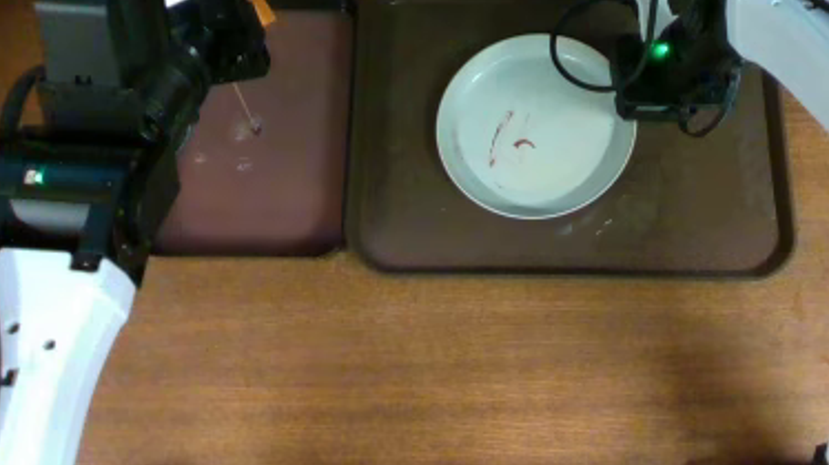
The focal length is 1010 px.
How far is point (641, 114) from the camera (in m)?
0.830
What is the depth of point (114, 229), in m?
0.474
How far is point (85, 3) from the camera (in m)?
0.486
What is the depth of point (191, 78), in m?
0.590
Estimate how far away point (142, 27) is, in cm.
52.0
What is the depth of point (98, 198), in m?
0.477
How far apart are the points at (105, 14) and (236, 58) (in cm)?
15.8
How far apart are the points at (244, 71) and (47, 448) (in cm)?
27.0
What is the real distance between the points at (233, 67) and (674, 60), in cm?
34.1
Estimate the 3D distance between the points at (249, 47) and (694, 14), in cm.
29.5
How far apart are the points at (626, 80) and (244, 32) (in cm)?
32.7
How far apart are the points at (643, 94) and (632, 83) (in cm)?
1.3
